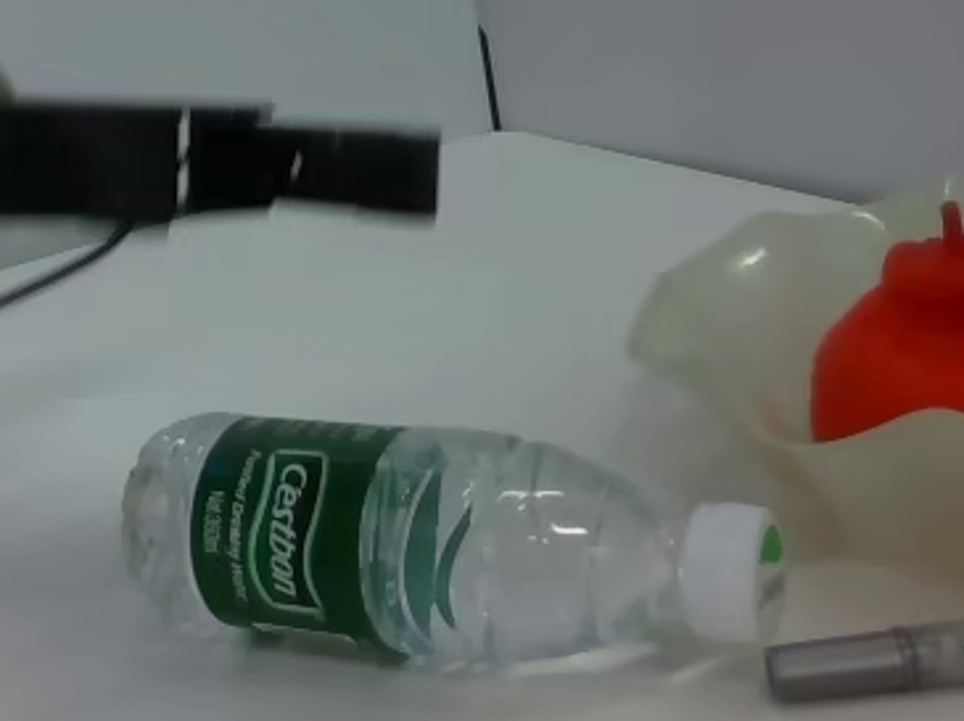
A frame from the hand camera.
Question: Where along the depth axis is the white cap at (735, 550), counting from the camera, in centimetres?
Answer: 38.1

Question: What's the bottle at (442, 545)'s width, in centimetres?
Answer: 5.9

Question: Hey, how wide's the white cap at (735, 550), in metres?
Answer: 0.025

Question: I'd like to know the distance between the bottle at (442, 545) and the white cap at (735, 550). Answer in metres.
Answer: 0.070

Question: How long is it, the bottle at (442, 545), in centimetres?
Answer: 17.7

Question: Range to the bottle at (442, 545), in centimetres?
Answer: 40.1

